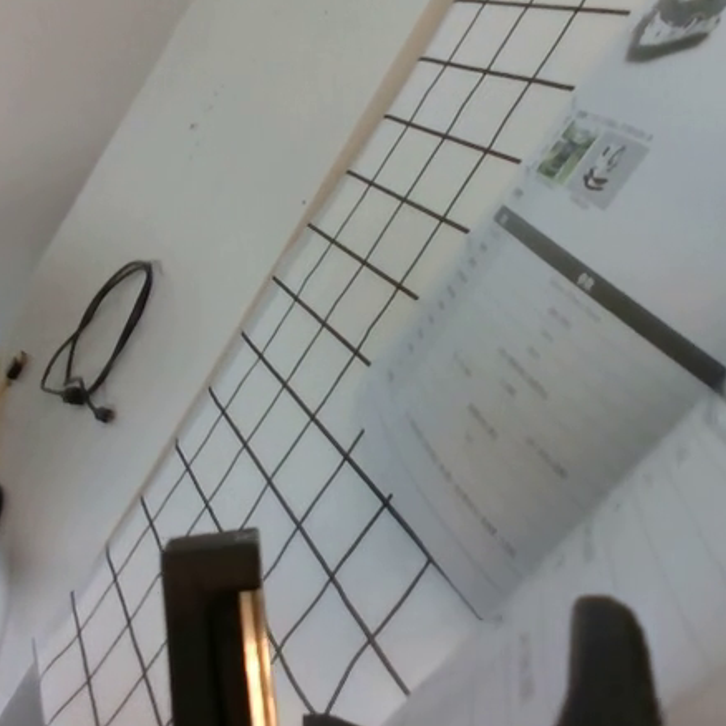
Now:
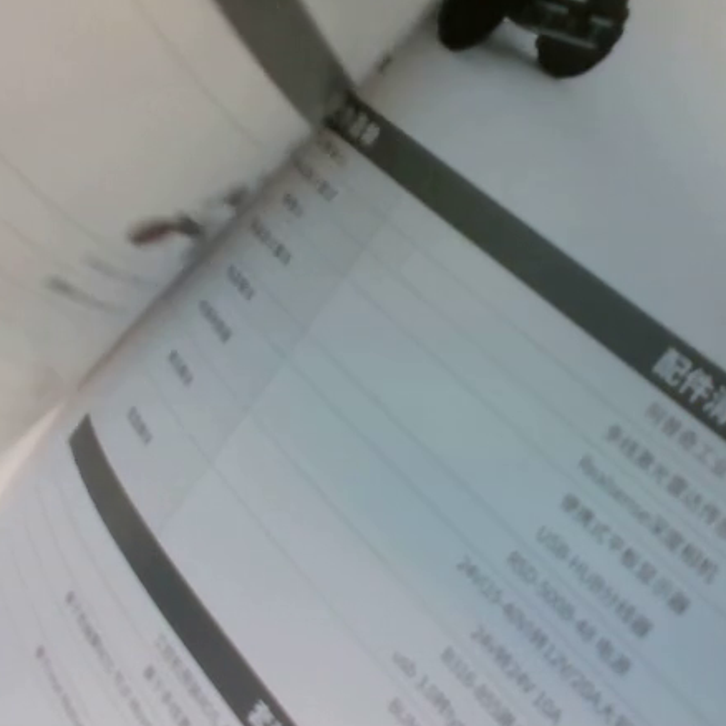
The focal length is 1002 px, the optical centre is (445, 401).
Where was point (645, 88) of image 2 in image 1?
out of view
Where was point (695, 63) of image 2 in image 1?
out of view
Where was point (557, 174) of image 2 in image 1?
out of view
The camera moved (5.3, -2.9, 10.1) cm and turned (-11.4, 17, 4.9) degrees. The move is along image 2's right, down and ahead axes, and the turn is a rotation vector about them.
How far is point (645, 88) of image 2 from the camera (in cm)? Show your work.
Same point in image 1: out of view, so can't triangulate
Depth by eye ~ 15.9 cm
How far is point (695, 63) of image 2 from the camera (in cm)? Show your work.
Same point in image 1: out of view, so can't triangulate
Depth by eye ~ 15.5 cm
